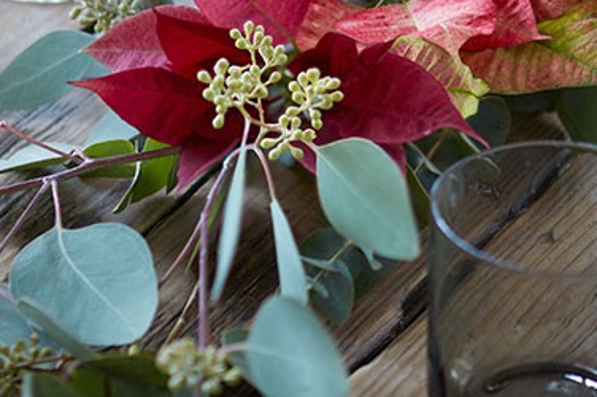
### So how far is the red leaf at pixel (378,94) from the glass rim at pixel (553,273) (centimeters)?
~13.4 centimeters

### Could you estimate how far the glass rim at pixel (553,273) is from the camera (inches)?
That's 32.1 inches.

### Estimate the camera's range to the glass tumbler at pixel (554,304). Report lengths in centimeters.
Approximately 86.4 centimeters.

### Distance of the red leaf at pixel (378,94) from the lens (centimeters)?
The red leaf at pixel (378,94) sits about 93.0 centimeters away.

